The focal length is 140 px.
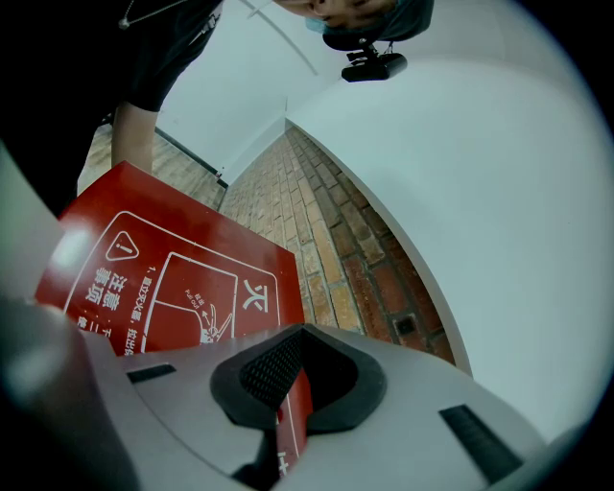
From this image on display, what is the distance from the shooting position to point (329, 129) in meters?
0.490

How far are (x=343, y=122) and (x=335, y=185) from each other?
0.896 feet

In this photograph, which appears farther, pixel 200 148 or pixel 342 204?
pixel 200 148

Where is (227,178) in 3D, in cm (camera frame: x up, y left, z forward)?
(126.2, 127.4, 211.3)

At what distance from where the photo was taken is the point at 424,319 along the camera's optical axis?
220 millimetres

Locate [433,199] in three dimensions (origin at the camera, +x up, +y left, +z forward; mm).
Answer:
(82, -196, 169)

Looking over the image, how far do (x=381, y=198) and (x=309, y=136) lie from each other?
72.2cm

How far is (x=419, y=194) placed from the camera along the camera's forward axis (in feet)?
0.609

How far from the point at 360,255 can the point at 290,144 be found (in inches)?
53.53

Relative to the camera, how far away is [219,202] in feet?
6.305

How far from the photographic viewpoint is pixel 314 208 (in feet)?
1.819

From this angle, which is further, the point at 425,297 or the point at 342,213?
the point at 342,213

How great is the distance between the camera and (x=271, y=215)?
29.17 inches

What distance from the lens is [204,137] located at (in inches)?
63.59

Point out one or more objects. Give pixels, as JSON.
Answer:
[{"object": "box", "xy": [163, 277]}]

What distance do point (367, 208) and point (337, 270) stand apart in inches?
8.30

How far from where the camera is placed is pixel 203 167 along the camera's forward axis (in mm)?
1944

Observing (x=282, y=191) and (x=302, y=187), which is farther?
(x=282, y=191)
